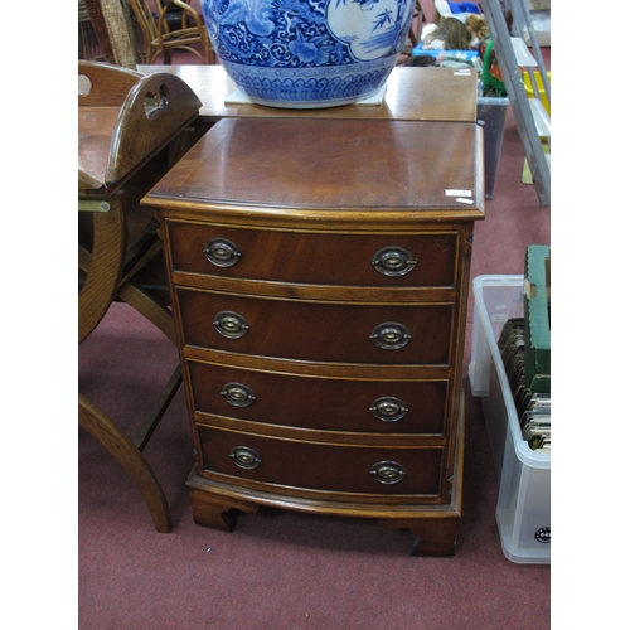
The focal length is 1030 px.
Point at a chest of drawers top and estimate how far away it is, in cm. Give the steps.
Location: (328, 171)
Edge pixels: (144, 199), (479, 169)
Span in the image = sqrt((479 - 144)**2 + (199 - 169)**2) = 336 px
True span ~ 51.6 cm
Depth = focal length * true span / span in the image = 1030 * 51.6 / 336 = 158.2 cm
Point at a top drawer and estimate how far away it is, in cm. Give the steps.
Location: (314, 256)
Edge pixels: (170, 246), (455, 263)
Span in the image = sqrt((455 - 170)**2 + (263 - 246)**2) = 286 px
True span ~ 42.5 cm
Depth = focal length * true span / span in the image = 1030 * 42.5 / 286 = 153.1 cm
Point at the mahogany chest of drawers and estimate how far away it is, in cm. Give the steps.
Location: (325, 315)
Edge pixels: (314, 122), (337, 512)
Span in the image = sqrt((337 - 314)**2 + (512 - 122)**2) = 391 px
True span ~ 61.6 cm
Depth = focal length * true span / span in the image = 1030 * 61.6 / 391 = 162.3 cm
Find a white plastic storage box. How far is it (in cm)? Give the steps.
Location: (507, 427)
Edge pixels: (484, 276), (532, 563)
Span in the image = sqrt((532 - 484)**2 + (563 - 276)**2) = 291 px
True span ~ 53.2 cm
Depth = focal length * true span / span in the image = 1030 * 53.2 / 291 = 188.3 cm
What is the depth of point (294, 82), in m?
1.73
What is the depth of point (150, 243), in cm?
195.1
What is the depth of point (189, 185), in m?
1.55
